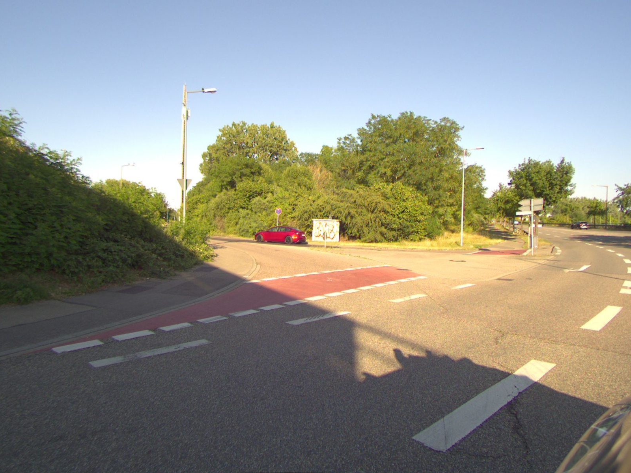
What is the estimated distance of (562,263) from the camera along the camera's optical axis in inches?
739

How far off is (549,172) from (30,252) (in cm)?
4202

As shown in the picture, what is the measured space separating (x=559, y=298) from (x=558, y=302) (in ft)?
2.48

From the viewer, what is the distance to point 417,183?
1753 inches

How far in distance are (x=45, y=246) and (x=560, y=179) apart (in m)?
40.3

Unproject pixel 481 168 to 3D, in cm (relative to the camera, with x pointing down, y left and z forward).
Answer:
(-759, -1896, 4628)

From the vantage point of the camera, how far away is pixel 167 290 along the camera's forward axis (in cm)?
878

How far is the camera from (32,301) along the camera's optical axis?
6.82 m

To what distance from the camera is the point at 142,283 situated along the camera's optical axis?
938 centimetres

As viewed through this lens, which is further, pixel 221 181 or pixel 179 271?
pixel 221 181

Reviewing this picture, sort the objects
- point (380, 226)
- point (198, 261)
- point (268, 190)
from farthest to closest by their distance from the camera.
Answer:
point (268, 190)
point (380, 226)
point (198, 261)

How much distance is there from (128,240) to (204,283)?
2.98 metres

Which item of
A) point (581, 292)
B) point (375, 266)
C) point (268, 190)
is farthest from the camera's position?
point (268, 190)

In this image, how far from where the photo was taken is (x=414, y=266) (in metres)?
16.0

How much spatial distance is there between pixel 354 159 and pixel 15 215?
4663 cm

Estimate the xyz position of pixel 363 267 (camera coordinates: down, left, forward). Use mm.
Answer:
(1111, -1815, 15081)

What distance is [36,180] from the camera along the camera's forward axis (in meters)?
8.57

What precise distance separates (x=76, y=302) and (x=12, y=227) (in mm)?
2206

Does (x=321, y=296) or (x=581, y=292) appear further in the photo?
(x=581, y=292)

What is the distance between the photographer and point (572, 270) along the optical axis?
15640 mm

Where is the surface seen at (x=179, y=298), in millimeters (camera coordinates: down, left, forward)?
(1264, 2865, 8082)

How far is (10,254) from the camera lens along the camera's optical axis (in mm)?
7683
